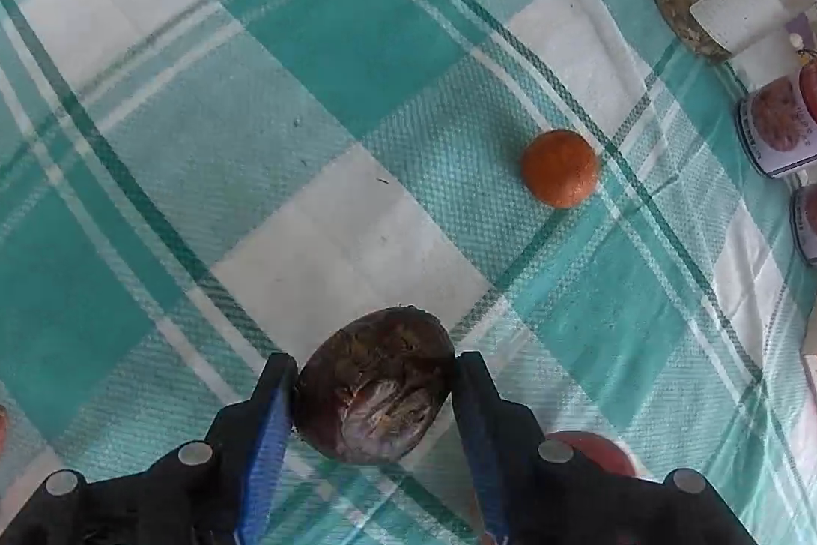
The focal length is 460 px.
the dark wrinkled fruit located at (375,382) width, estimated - 3.6 centimeters
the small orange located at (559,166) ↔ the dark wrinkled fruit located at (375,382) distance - 13.2 centimeters
